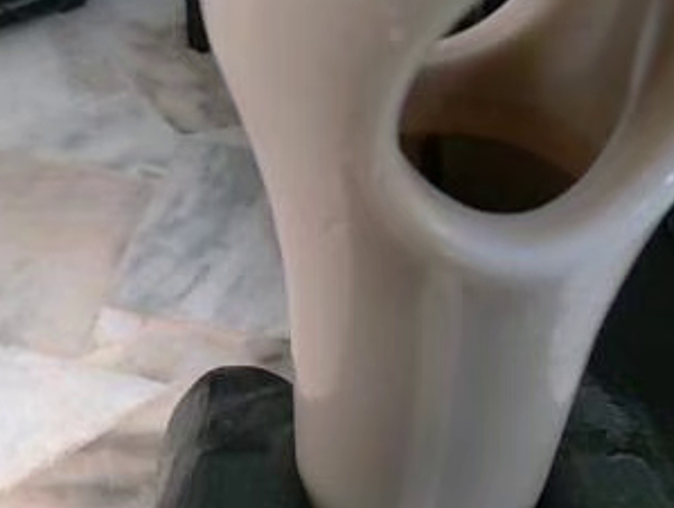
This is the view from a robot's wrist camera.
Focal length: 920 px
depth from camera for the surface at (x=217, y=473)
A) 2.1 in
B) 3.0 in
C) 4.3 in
B
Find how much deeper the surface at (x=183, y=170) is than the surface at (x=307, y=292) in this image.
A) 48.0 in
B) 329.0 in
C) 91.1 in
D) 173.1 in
A
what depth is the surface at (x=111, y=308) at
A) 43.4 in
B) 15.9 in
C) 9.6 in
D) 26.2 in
A
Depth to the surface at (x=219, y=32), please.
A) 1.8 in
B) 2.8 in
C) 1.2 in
B
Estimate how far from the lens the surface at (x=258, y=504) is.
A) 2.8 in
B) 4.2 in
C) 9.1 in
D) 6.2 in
A
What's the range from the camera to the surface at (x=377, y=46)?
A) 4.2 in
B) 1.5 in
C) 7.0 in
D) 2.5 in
D
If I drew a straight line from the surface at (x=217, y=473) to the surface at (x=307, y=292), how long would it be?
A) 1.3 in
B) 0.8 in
B
